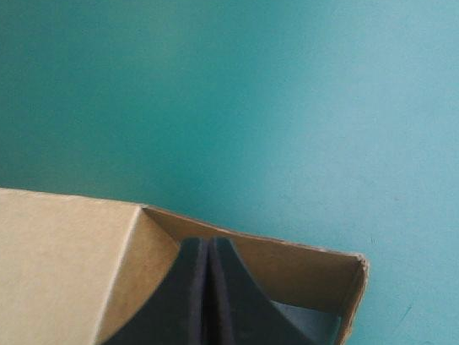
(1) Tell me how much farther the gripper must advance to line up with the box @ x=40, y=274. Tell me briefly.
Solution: Close to 51 mm.
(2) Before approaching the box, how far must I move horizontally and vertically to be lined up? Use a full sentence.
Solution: Move 72 mm to the left and 40 mm down to align with the box.
